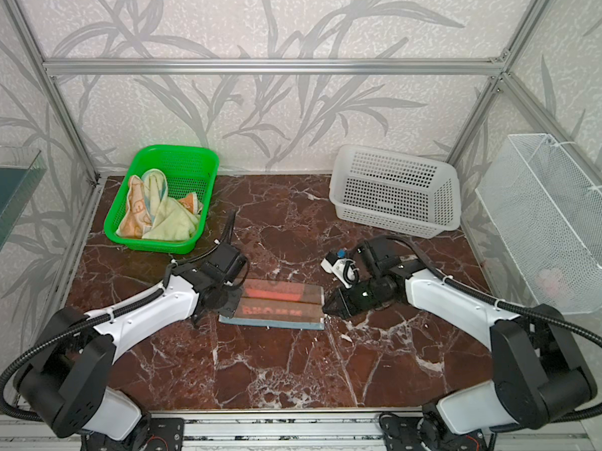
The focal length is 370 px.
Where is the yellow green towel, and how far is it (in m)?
(171, 219), 1.038 m
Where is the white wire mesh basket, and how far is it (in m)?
(564, 260), 0.787 m
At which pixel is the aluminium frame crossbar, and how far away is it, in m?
(249, 66), 0.967 m
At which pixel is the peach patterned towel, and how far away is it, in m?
(136, 220), 1.034 m
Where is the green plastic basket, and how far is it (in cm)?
(161, 203), 106.6 cm
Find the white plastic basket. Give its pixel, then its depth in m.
(418, 196), 1.175 m
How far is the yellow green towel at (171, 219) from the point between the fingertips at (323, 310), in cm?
47.7
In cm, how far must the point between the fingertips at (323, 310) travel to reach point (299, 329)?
8.5
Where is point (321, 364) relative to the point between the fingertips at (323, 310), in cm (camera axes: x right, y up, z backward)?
-0.8, -11.9, 1.7
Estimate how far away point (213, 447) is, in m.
0.746
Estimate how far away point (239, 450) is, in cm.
74.1
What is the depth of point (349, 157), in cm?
119.0
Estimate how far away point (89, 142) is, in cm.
116.5
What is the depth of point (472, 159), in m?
1.154
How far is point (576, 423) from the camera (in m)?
0.783
